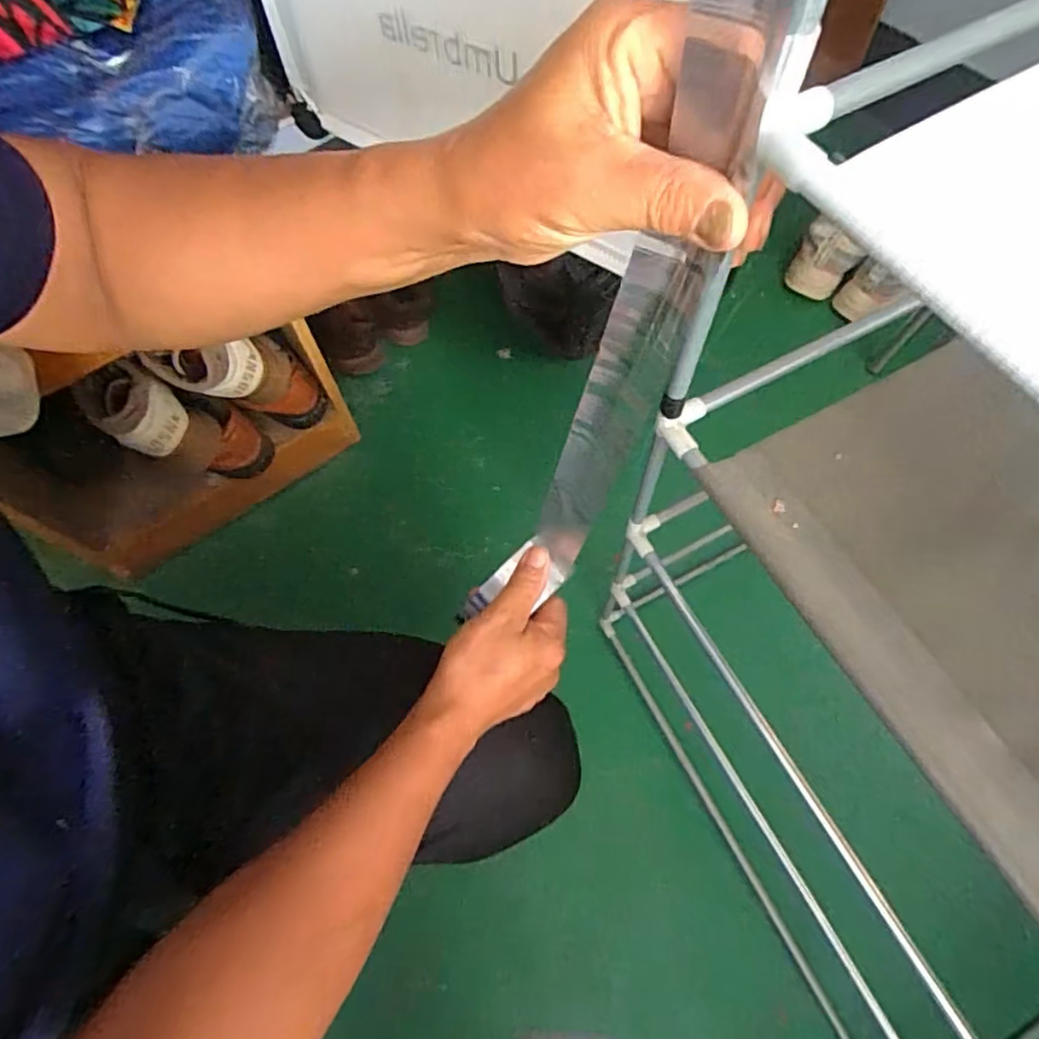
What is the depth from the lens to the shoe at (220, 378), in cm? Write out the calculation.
Edge pixels: (137, 355), (323, 417)
True size across the line of sight ≈ 24.7 cm
Size in the image = √((323 - 137)² + (417 - 355)²) = 196 px
Focal length ≈ 620 px
Depth = focal length × true size / size in the image = 620 × 24.7 / 196 = 78.1 cm
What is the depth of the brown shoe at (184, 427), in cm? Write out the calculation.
Edge pixels: (76, 383), (270, 464)
True size across the line of sight ≈ 26.1 cm
Size in the image = √((270 - 76)² + (464 - 383)²) = 210 px
Depth = focal length × true size / size in the image = 620 × 26.1 / 210 = 77.1 cm
